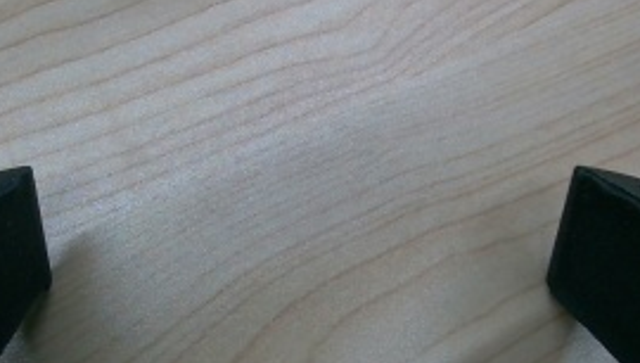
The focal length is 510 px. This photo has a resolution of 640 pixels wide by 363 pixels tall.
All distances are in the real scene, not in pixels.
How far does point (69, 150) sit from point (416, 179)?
69 mm

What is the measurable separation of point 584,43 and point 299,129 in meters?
0.07

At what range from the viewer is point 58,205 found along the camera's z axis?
0.303 feet

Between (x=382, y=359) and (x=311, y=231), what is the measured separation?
1.01 inches

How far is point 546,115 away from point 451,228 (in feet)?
0.11

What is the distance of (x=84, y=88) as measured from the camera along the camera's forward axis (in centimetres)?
10.3

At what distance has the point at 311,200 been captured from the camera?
3.91 inches

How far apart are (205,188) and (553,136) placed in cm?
7.2

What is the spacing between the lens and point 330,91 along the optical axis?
0.11 m

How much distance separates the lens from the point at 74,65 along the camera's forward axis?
10.5 cm

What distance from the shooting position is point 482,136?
11.0 cm

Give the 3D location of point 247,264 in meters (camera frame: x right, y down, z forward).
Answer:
(-0.013, 0.015, 0.093)

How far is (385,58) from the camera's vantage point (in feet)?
0.38

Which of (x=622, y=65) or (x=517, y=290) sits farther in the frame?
(x=622, y=65)

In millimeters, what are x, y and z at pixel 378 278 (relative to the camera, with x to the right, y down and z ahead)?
(10, 18, 95)

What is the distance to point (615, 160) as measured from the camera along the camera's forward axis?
0.365 feet

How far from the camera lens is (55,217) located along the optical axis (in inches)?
3.60

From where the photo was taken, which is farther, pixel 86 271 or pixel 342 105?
pixel 342 105

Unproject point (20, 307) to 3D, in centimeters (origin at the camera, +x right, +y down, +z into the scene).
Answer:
(-4.4, 1.8, 7.0)

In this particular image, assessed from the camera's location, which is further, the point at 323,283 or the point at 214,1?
the point at 214,1

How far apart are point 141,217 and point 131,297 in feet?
0.05
